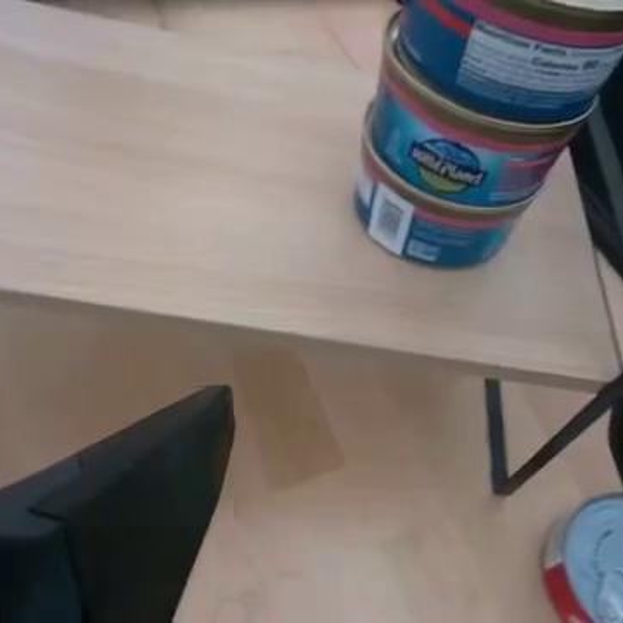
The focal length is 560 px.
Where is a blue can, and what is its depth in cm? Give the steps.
Position in the image: (520, 57)
Opposite edges: (412, 61), (618, 61)
Size in pixels = 618 - 412 = 206 px
Real size ≈ 6.7 cm
Distance = focal length · real size / size in pixels = 560 · 6.7 / 206 = 18.2 cm
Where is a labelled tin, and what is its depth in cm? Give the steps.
Position in the image: (473, 158)
Opposite edges: (379, 89), (544, 177)
Size in pixels = √((544 - 379)² + (177 - 89)²) = 187 px
Real size ≈ 7.3 cm
Distance = focal length · real size / size in pixels = 560 · 7.3 / 187 = 21.9 cm
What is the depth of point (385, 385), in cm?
39.1
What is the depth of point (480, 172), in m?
0.209
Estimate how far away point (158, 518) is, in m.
0.077
